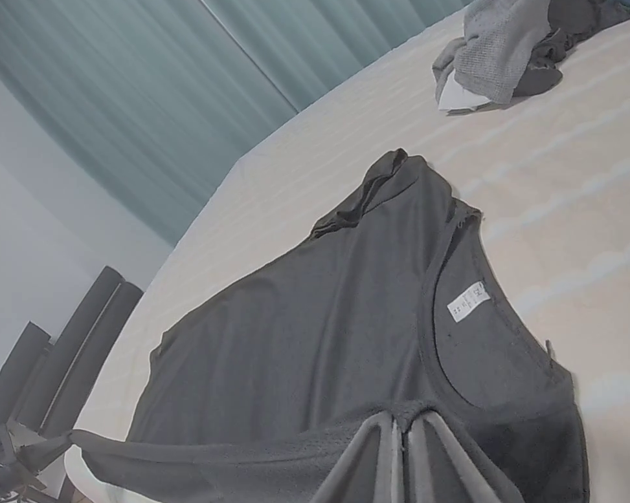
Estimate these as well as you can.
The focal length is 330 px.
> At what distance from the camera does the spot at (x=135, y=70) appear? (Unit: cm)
182.0cm
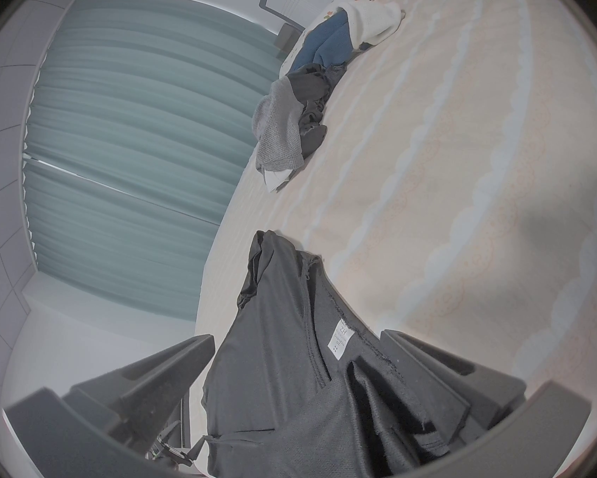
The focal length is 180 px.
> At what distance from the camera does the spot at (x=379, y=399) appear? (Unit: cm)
8.8cm
